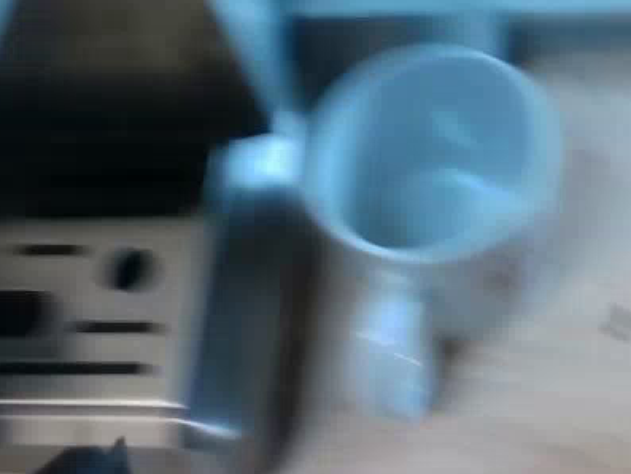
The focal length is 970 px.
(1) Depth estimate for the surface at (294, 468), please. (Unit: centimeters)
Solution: 38.9 cm
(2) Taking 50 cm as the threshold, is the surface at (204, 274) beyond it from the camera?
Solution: No
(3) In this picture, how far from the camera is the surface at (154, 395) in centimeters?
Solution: 35.2 cm
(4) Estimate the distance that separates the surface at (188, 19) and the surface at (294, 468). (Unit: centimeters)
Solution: 17.8 cm
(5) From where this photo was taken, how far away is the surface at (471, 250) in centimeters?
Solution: 30.3 cm
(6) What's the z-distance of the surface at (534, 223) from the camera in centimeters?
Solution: 31.0 cm
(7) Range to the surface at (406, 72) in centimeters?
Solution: 34.4 cm
